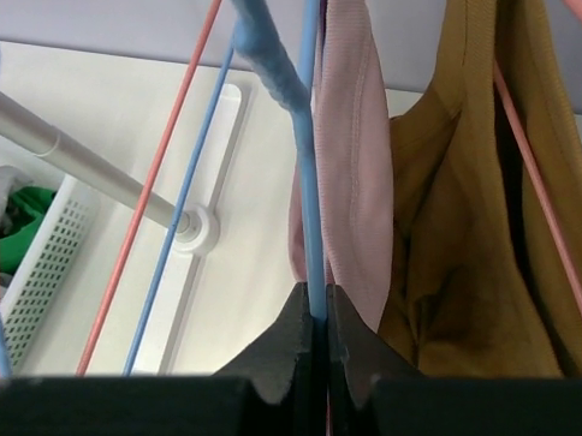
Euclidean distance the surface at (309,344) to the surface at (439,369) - 0.354 metres
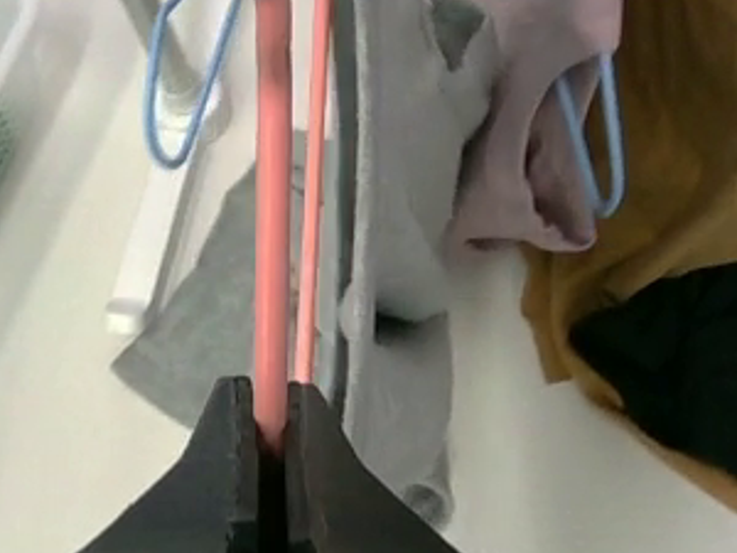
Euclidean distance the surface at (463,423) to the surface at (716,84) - 0.258 metres
